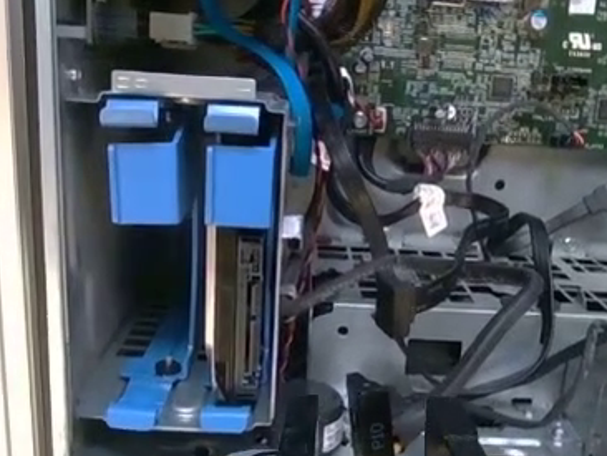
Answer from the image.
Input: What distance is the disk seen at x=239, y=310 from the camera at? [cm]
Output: The distance between the lens and the disk seen at x=239, y=310 is 22.6 centimetres.
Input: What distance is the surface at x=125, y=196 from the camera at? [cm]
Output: The distance between the lens and the surface at x=125, y=196 is 20.9 centimetres.
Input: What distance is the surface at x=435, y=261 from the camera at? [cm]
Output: The distance between the lens and the surface at x=435, y=261 is 32.8 centimetres.
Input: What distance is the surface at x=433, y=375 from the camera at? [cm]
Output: The distance between the lens and the surface at x=433, y=375 is 28.8 centimetres.
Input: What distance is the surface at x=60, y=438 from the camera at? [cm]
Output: The distance between the lens and the surface at x=60, y=438 is 22.2 centimetres.
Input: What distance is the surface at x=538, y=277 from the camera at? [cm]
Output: The distance between the lens and the surface at x=538, y=277 is 27.8 centimetres.
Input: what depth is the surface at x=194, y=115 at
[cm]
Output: The estimated depth of the surface at x=194, y=115 from the camera is 21.7 centimetres.
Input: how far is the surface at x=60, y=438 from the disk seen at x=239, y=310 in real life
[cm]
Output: The distance of the disk seen at x=239, y=310 from the surface at x=60, y=438 is about 7.3 centimetres.
